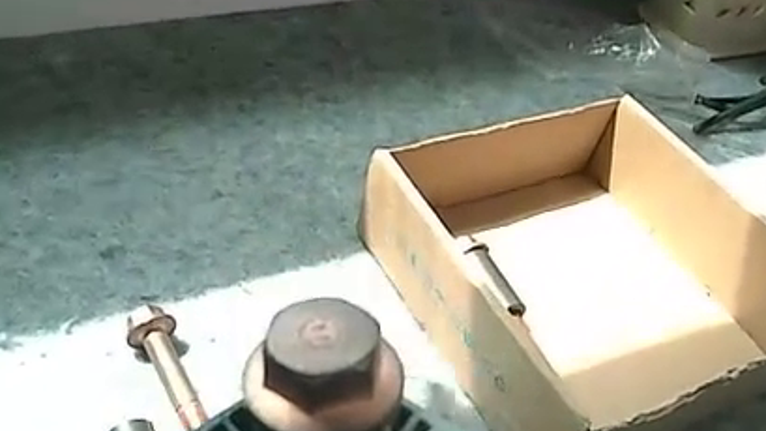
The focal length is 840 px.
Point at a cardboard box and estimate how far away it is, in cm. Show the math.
Pixel: (673, 308)
Edges: (509, 122), (706, 414)
Span in pixels = sqrt((706 - 509)^2 + (414 - 122)^2) = 352 px
Actual span ≈ 15.7 cm
Depth = focal length * actual span / span in pixels = 840 * 15.7 / 352 = 37.5 cm
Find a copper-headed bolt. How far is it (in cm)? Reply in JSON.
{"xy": [148, 326], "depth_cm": 32.5}
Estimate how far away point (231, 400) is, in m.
0.324
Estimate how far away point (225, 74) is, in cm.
47.1
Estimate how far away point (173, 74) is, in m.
0.464
